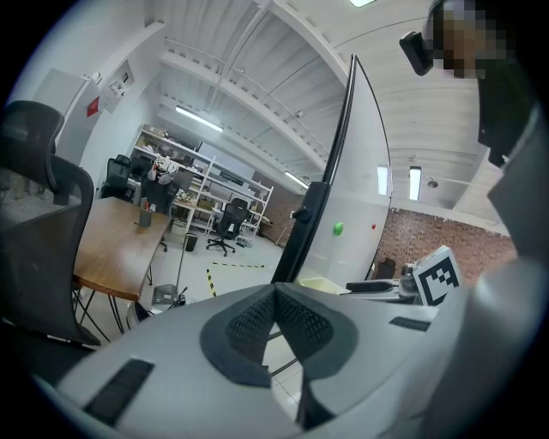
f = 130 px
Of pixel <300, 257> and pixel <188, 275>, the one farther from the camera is pixel <188, 275>.
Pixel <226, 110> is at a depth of 2.80 m.
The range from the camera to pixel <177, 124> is 3.18 m.
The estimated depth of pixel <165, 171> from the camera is 1.40 m.
